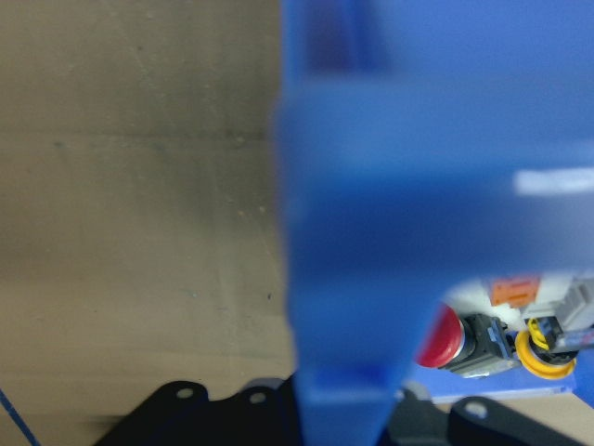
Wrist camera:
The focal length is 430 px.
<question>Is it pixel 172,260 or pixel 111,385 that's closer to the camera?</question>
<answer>pixel 172,260</answer>
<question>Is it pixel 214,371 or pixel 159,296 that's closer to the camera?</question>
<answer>pixel 159,296</answer>
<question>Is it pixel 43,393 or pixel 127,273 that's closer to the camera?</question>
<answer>pixel 127,273</answer>
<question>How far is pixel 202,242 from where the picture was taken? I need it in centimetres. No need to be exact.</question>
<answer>30 centimetres</answer>
